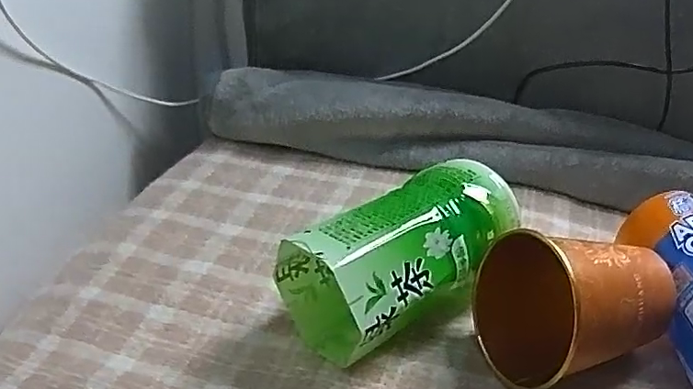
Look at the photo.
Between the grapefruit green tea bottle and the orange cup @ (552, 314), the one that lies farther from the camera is the orange cup.
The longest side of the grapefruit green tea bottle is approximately 12.3 centimeters.
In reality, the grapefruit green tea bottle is 5.5 centimeters wide.
